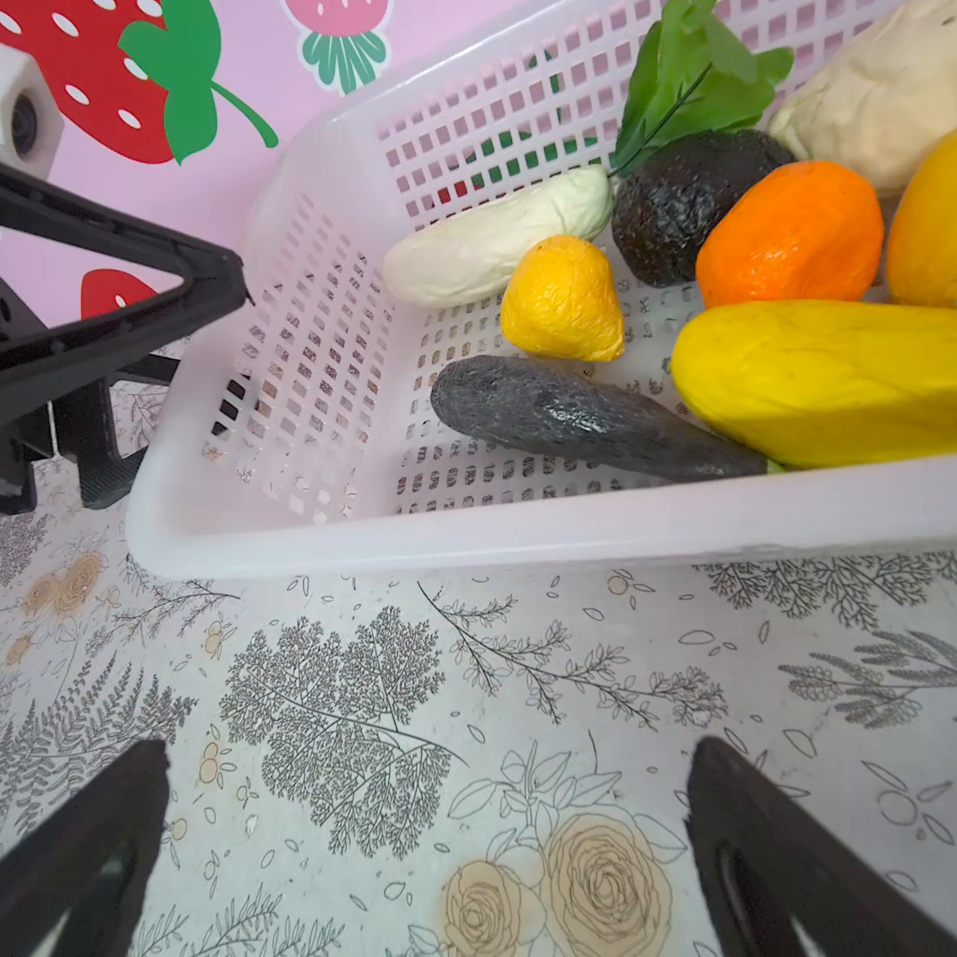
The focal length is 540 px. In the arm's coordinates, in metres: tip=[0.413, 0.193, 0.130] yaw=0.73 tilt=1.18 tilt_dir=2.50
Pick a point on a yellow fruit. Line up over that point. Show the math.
Yellow fruit: pixel (561, 317)
Going straight down, the gripper lands at: (576, 835)
Error right in the image ≈ 0.037 m (measured in the arm's xy plane; from this camera angle, the point appears left of the landing spot)
Error up in the image ≈ 0.171 m
Image right, in the arm's axes = (cos(yaw), sin(yaw)) = (cos(0.73), sin(0.73)) = (0.745, 0.667)
Image up, in the arm's axes = (-sin(yaw), cos(yaw)) = (-0.667, 0.745)
Move = error right × image right + error up × image up = 0.037 × (0.745, 0.667) + 0.171 × (-0.667, 0.745) = (-0.086, 0.152) m
Goal = tip + move = (0.413, 0.193) + (-0.086, 0.152) = (0.327, 0.345) m
Distance to move = √((-0.086)² + 0.152²) = 0.175 m
Lined up before moving (within 0.02 m)? 0.175 ≥ 0.02, so no
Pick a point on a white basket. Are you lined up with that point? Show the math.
White basket: pixel (306, 466)
Going straight down, the gripper lands at: (576, 835)
Error right in the image ≈ -0.089 m
Error up in the image ≈ 0.135 m
Image right, in the arm's axes = (cos(yaw), sin(yaw)) = (cos(0.73), sin(0.73)) = (0.745, 0.667)
Image up, in the arm's axes = (-sin(yaw), cos(yaw)) = (-0.667, 0.745)
Move = error right × image right + error up × image up = -0.089 × (0.745, 0.667) + 0.135 × (-0.667, 0.745) = (-0.156, 0.041) m
Goal = tip + move = (0.413, 0.193) + (-0.156, 0.041) = (0.257, 0.234) m
Distance to move = √((-0.156)² + 0.041²) = 0.161 m
Lined up (within 0.02 m)? 0.161 ≥ 0.02, so no
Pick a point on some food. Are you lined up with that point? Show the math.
Food: pixel (796, 244)
Going straight down, the gripper lands at: (576, 835)
Error right in the image ≈ 0.117 m
Error up in the image ≈ 0.149 m
Image right, in the arm's axes = (cos(yaw), sin(yaw)) = (cos(0.73), sin(0.73)) = (0.745, 0.667)
Image up, in the arm's axes = (-sin(yaw), cos(yaw)) = (-0.667, 0.745)
Move = error right × image right + error up × image up = 0.117 × (0.745, 0.667) + 0.149 × (-0.667, 0.745) = (-0.012, 0.189) m
Goal = tip + move = (0.413, 0.193) + (-0.012, 0.189) = (0.401, 0.382) m
Distance to move = √((-0.012)² + 0.189²) = 0.189 m
Lined up (within 0.02 m)? 0.189 ≥ 0.02, so no
